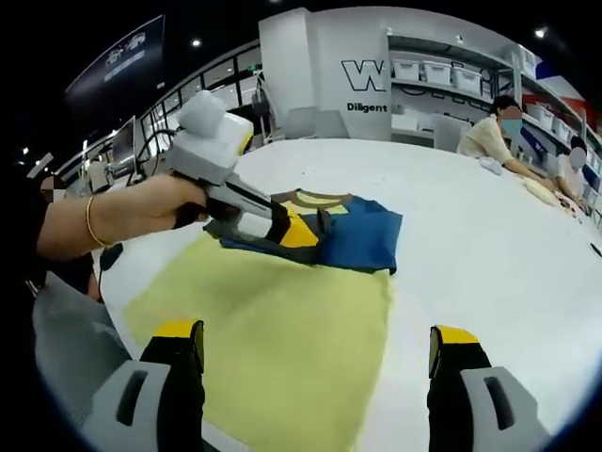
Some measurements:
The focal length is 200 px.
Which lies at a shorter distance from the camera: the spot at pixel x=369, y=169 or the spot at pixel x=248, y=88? the spot at pixel x=369, y=169
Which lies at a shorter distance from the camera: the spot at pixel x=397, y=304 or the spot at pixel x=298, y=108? the spot at pixel x=397, y=304
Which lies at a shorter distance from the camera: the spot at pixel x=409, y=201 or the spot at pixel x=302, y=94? the spot at pixel x=409, y=201
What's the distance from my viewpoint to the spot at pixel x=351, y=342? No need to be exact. 7 inches
